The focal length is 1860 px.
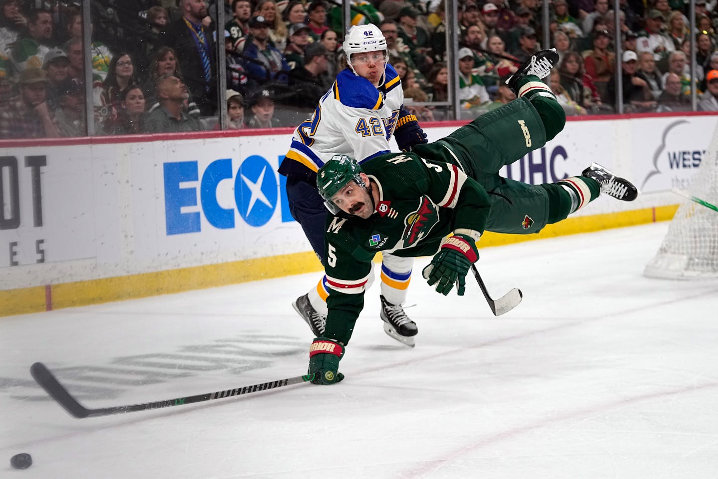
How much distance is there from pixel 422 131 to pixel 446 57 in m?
6.96

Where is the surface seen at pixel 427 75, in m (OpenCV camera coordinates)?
(0.52, -1.25, 14.18)

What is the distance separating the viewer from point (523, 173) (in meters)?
14.6

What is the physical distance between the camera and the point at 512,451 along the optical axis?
4711 millimetres

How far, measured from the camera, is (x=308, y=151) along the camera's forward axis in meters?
7.15

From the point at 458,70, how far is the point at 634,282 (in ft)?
14.8

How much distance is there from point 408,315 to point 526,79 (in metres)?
1.70

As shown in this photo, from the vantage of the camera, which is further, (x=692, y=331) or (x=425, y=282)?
(x=425, y=282)

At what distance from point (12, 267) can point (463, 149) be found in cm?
340

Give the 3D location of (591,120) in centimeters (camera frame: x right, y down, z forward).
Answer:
(196, -100, 1569)

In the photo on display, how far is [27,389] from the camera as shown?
6.50 metres

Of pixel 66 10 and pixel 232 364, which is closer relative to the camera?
pixel 232 364

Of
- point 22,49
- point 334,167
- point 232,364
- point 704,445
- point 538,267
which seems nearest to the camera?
point 704,445

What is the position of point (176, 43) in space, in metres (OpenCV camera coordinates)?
(-1.09, -1.17, 11.13)

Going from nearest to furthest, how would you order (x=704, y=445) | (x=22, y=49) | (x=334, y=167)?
(x=704, y=445) → (x=334, y=167) → (x=22, y=49)

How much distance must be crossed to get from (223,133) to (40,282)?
2112 millimetres

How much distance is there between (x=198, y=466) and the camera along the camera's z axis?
4668 millimetres

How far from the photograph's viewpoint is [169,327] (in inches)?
346

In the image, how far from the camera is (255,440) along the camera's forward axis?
514 cm

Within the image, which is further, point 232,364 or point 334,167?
point 232,364

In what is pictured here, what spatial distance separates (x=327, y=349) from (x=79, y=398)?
0.87 m

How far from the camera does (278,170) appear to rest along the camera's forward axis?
7.12m

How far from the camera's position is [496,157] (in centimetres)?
695
